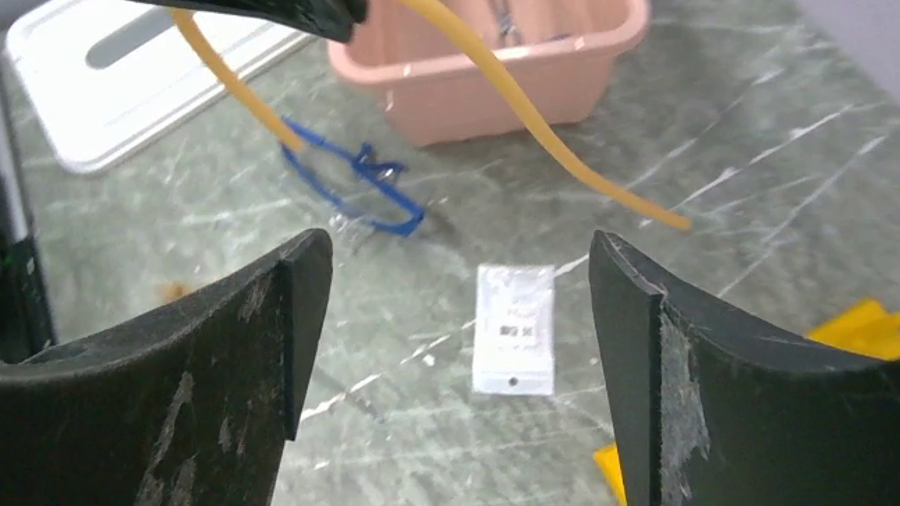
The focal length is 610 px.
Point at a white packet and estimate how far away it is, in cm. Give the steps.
Pixel: (517, 328)
Edge pixels: (512, 395), (515, 266)
Size in the image = √((515 - 512)² + (395 - 266)²) = 129 px
Actual size ≈ 9.6 cm
Distance = focal length · actual size / size in the image = 610 · 9.6 / 129 = 45.4 cm
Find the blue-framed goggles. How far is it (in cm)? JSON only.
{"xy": [354, 187], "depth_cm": 51.8}
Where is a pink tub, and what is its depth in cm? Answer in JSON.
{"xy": [439, 109], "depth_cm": 45.0}
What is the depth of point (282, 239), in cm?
50.2
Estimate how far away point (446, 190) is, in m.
0.511
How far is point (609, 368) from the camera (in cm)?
12.4
